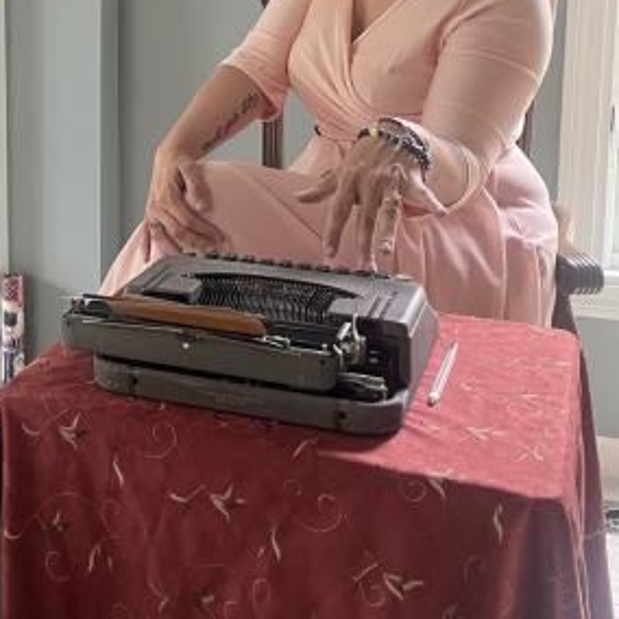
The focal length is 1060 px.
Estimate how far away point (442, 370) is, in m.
0.932
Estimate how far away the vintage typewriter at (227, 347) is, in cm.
85.8
